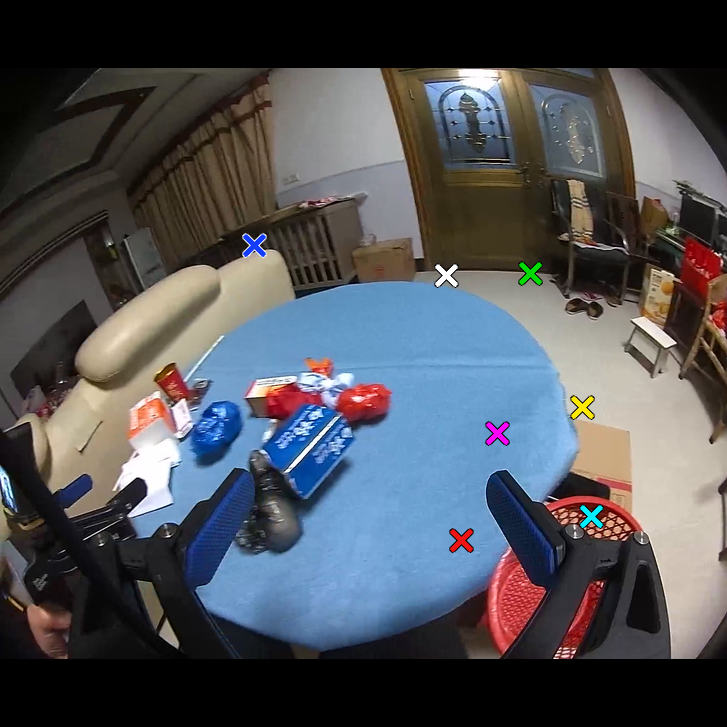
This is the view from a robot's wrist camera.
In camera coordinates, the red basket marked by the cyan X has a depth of 261 mm.
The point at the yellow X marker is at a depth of 994 mm.
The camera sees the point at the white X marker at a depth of 2362 mm.
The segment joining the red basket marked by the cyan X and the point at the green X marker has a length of 2558 mm.
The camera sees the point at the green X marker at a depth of 2130 mm.
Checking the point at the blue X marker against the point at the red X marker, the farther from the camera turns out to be the point at the blue X marker.
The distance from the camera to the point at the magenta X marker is 322 mm.
